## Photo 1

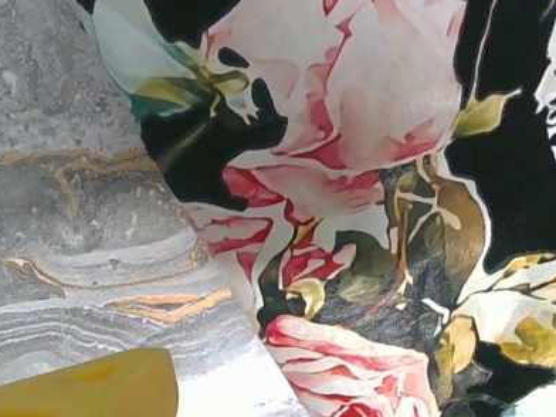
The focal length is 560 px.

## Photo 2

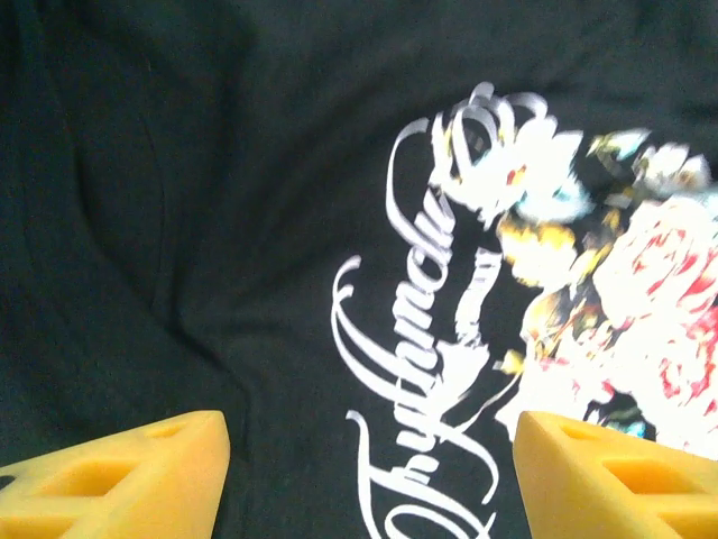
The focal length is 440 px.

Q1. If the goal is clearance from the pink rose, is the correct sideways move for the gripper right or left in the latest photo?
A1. left

